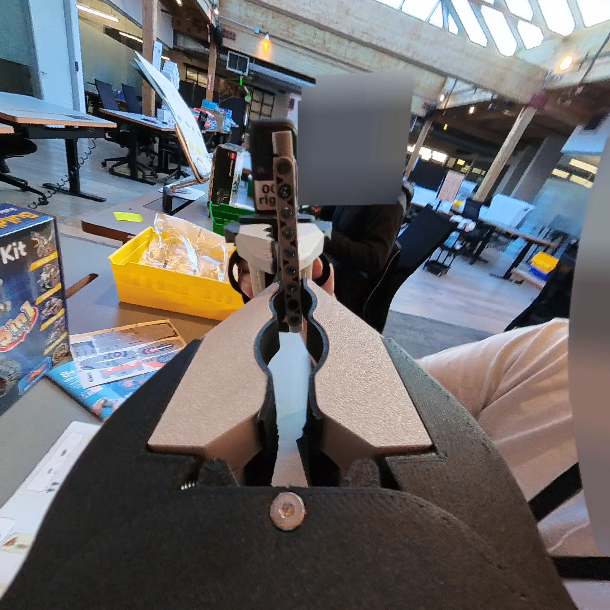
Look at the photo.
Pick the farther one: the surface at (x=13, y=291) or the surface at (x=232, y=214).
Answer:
The surface at (x=232, y=214) is further.
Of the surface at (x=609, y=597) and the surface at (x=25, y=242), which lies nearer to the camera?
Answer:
The surface at (x=609, y=597) is the nearer one.
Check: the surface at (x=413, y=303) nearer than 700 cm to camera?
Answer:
yes
